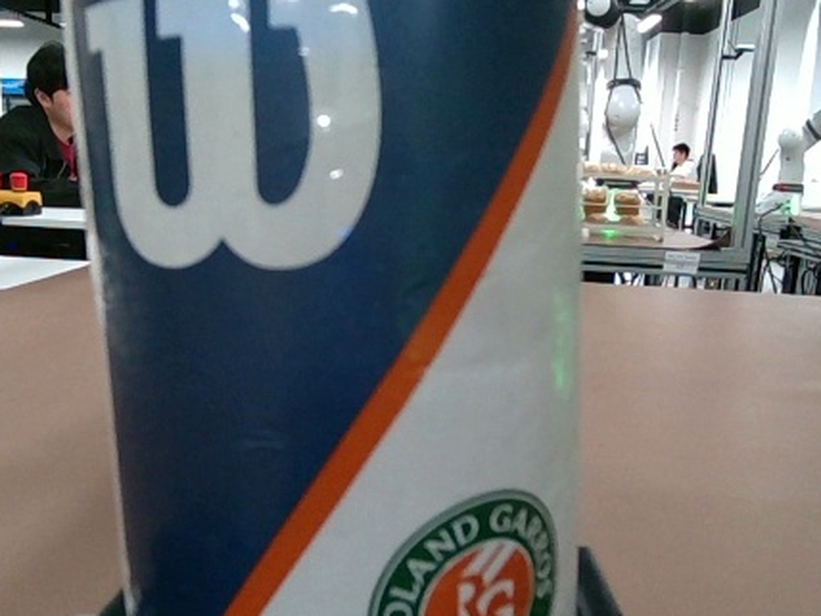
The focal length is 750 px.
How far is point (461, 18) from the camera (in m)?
0.076
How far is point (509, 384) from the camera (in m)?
0.086
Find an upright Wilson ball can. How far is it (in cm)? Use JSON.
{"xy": [330, 309], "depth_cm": 7.8}
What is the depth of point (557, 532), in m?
0.095
